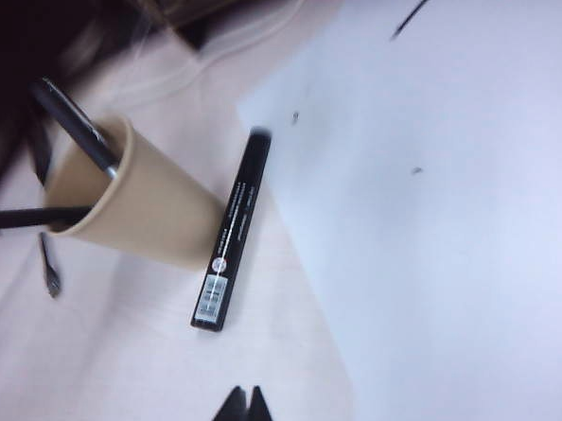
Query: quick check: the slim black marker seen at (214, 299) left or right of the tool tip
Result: left
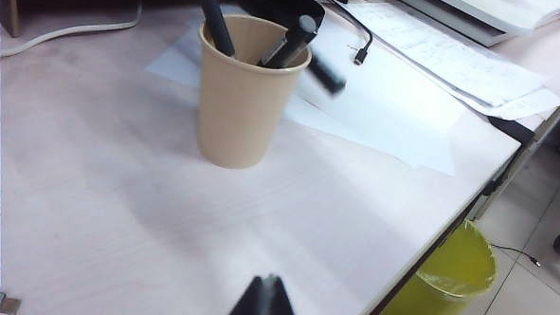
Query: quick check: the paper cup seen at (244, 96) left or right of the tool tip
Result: left
